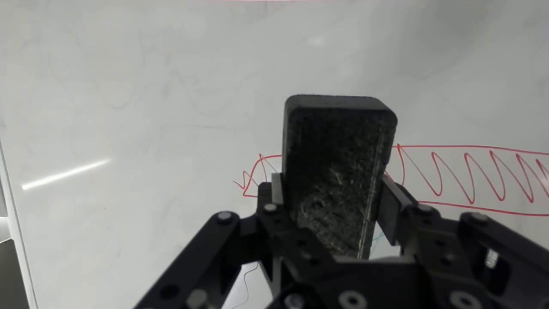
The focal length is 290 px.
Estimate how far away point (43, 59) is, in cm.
41.4
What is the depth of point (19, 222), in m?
0.499
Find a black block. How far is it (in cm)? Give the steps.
Position in the image: (343, 142)
Edges: (282, 169), (381, 178)
Size in the image = sqrt((381 - 282)**2 + (178 - 169)**2) = 99 px
True size ~ 4.9 cm
Distance from the camera = focal length * true size / size in the image = 290 * 4.9 / 99 = 14.4 cm
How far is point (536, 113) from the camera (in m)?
0.292
